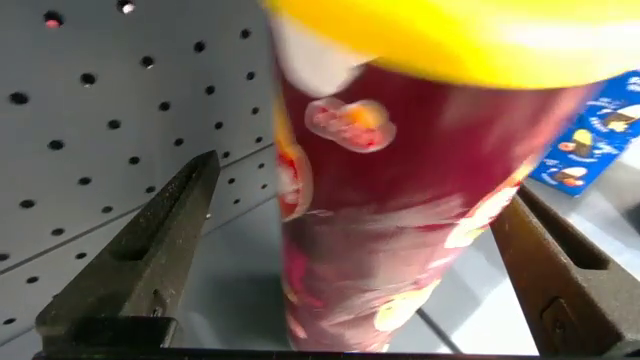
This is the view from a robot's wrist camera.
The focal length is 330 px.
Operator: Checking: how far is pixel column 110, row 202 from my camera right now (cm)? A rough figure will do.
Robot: 18 centimeters.
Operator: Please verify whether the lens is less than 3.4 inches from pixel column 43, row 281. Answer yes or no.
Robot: No.
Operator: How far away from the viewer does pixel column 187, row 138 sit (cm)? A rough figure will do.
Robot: 18 centimeters.
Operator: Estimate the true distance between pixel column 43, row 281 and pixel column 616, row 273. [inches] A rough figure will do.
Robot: 10 inches.
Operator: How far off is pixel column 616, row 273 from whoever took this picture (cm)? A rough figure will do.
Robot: 8 centimeters.
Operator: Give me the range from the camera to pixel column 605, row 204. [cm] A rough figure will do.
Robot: 28 centimeters.
